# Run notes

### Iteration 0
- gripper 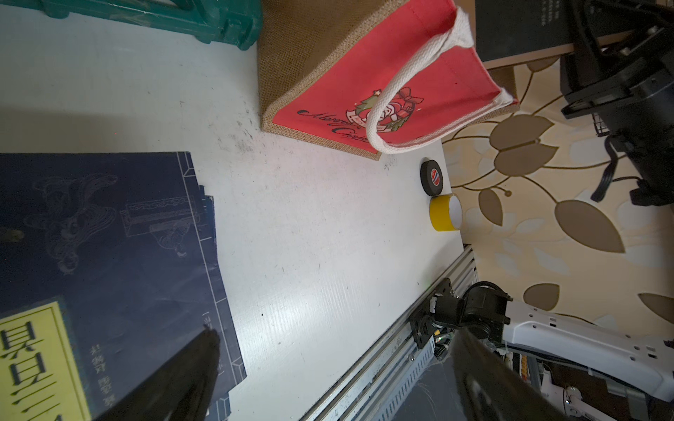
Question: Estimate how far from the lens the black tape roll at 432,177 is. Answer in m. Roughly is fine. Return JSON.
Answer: {"value_m": 0.60}

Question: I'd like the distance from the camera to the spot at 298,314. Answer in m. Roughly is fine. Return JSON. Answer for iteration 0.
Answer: {"value_m": 0.32}


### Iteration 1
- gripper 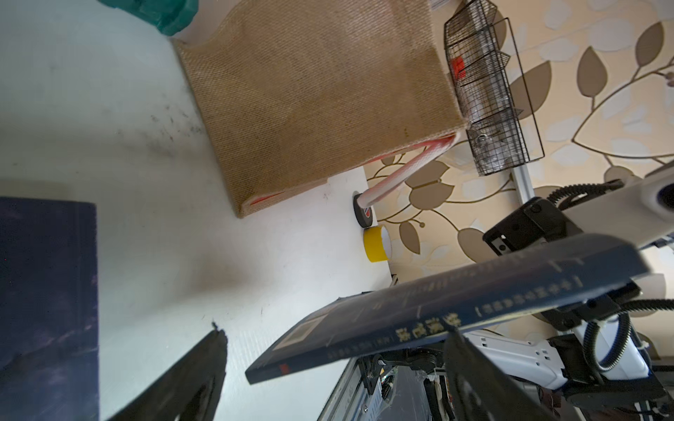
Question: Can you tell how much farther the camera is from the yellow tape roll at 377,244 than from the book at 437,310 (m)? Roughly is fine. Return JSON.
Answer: {"value_m": 0.50}

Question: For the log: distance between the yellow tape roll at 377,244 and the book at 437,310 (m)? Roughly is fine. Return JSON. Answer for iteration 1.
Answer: {"value_m": 0.50}

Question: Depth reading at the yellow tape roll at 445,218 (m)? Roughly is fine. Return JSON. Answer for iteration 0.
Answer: {"value_m": 0.58}

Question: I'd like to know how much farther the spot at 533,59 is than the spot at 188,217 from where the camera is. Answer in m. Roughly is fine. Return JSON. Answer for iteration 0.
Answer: {"value_m": 0.09}

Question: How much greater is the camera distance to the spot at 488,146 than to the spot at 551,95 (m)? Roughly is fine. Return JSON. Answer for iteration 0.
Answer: {"value_m": 0.11}

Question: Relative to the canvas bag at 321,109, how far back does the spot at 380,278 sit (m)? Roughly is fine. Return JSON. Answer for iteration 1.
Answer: {"value_m": 0.41}

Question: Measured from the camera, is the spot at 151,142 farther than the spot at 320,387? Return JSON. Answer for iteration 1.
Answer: {"value": false}

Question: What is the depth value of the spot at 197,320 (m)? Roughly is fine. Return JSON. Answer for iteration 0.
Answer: {"value_m": 0.18}

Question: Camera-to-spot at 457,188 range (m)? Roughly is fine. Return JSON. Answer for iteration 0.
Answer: {"value_m": 0.76}

